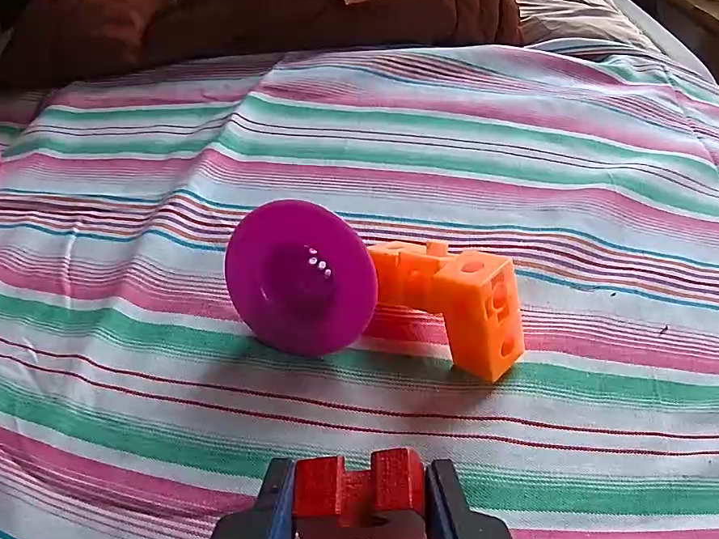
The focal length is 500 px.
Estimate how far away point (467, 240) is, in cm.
21.7
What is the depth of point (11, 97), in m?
0.363
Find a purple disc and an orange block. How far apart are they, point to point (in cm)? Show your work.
Purple disc: pixel (302, 275), depth ≈ 16.6 cm
Orange block: pixel (472, 290), depth ≈ 14.9 cm
Difference across the image ≈ 5.4 cm
Depth difference = 16.6 − 14.9 = 1.7 cm
Distance = √(difference across the image² + depth difference²) = √(5.4² + 1.7²) = 5.7 cm
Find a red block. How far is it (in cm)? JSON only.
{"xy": [369, 516], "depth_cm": 11.1}
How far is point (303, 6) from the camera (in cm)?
32.2
